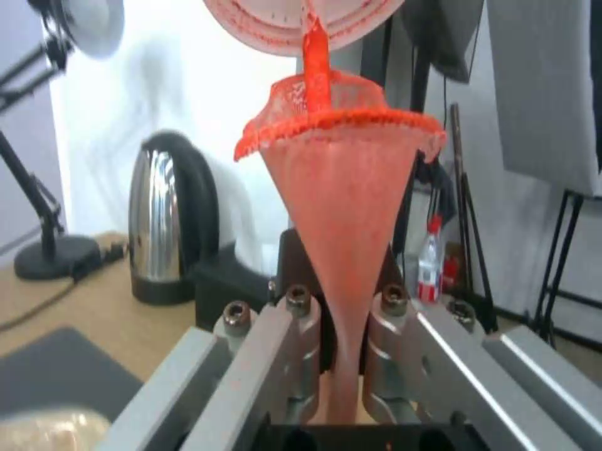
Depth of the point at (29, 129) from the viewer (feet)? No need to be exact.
It's roughly 3 feet from the lens.
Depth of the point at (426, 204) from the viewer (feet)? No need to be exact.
It's roughly 4 feet from the lens.
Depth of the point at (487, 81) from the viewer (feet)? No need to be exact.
It's roughly 7 feet from the lens.
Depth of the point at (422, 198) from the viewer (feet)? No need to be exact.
It's roughly 4 feet from the lens.
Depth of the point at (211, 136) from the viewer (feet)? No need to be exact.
It's roughly 2 feet from the lens.
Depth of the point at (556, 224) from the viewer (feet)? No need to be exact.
It's roughly 6 feet from the lens.
